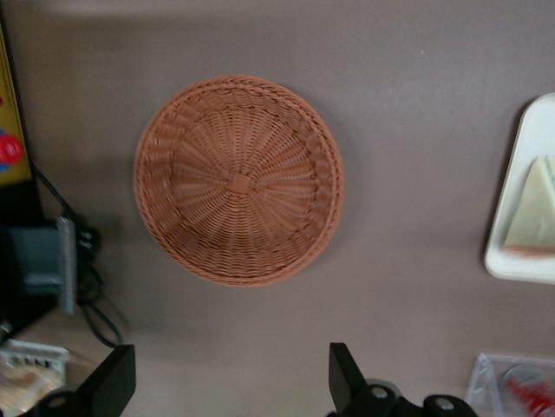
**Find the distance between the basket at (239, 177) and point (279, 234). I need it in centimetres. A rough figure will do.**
11

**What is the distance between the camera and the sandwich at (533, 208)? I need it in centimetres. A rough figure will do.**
48

